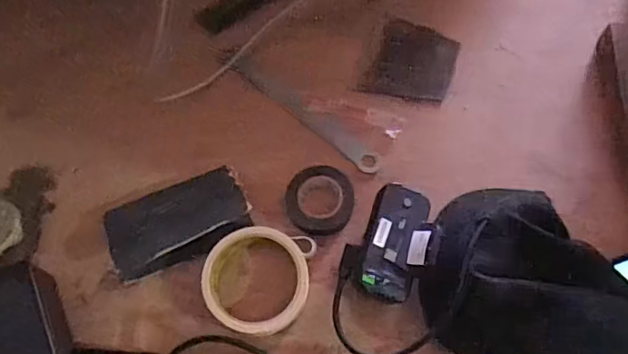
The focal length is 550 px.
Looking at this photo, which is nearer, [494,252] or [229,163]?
[494,252]

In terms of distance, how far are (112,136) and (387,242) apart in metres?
0.308

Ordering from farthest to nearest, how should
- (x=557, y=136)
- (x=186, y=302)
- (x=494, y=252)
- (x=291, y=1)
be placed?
(x=291, y=1), (x=557, y=136), (x=186, y=302), (x=494, y=252)

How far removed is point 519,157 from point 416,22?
19.4 centimetres

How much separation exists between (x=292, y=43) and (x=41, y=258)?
0.336 m

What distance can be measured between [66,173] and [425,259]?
0.367 metres

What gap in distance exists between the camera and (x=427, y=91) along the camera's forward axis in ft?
1.935

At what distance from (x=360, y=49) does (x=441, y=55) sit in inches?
3.47

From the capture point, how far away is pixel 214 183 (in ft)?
1.740

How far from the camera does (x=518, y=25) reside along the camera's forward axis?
0.633 metres

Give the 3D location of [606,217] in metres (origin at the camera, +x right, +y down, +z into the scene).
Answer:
(0.279, 0.039, 0.529)

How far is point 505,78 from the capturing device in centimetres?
60.2

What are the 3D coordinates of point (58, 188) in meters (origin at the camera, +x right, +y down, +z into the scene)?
(-0.258, 0.011, 0.558)

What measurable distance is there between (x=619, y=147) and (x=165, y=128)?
1.517ft

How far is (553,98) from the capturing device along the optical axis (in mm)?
595

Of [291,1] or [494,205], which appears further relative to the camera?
[291,1]

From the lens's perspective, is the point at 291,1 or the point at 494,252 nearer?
the point at 494,252

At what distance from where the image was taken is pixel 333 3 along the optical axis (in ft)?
2.069

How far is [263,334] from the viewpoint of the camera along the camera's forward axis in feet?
1.598

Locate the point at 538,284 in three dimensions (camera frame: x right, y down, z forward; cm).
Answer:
(18.1, 8.7, 44.7)

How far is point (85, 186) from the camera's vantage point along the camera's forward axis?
560mm

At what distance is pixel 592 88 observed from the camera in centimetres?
59.3

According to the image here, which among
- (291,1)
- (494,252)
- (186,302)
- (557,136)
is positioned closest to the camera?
(494,252)
